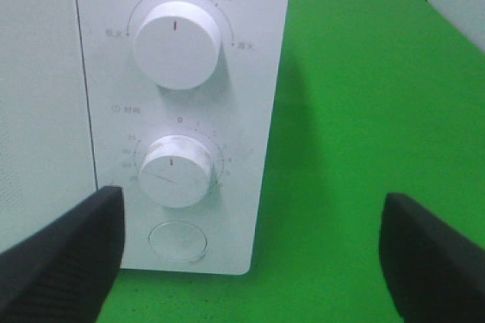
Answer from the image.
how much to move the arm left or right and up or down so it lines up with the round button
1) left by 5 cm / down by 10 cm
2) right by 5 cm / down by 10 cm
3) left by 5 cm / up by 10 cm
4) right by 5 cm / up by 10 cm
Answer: 1)
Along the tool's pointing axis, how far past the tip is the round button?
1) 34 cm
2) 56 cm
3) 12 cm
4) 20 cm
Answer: 3)
